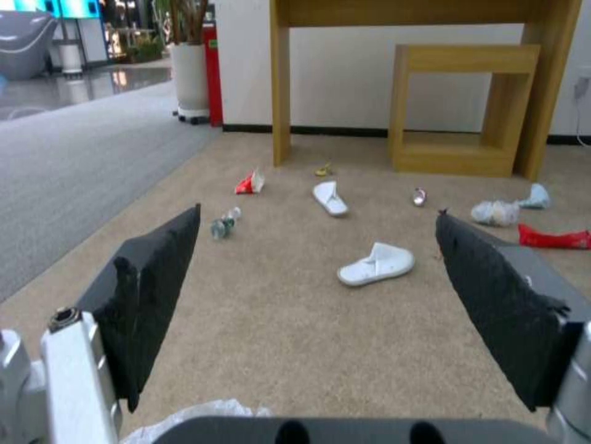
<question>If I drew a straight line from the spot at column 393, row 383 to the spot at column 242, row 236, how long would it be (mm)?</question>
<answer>approximately 662 mm</answer>
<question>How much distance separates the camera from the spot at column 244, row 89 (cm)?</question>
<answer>approximately 218.3 cm</answer>
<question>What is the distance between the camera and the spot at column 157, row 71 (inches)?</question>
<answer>approximately 220.9 in</answer>
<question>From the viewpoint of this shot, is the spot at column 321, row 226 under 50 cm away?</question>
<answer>no</answer>
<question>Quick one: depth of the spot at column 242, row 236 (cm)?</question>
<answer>approximately 111.1 cm</answer>
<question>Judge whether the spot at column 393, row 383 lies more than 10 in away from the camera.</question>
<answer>yes</answer>
